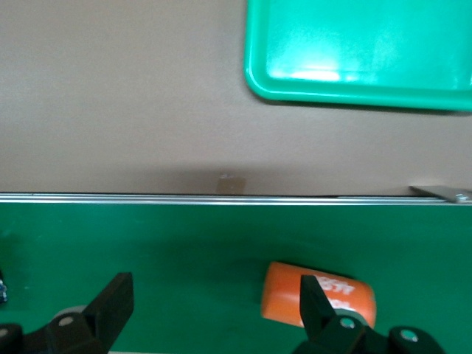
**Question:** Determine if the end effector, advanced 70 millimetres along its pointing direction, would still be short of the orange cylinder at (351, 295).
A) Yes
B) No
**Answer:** B

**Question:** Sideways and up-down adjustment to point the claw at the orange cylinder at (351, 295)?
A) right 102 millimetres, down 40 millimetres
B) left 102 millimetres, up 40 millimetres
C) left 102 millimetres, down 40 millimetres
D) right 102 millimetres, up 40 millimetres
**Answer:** A

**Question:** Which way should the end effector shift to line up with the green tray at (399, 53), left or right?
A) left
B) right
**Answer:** B

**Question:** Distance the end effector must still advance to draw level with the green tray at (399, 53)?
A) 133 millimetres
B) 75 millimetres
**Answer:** A

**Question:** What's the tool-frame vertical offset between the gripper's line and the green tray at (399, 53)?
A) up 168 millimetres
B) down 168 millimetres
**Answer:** A

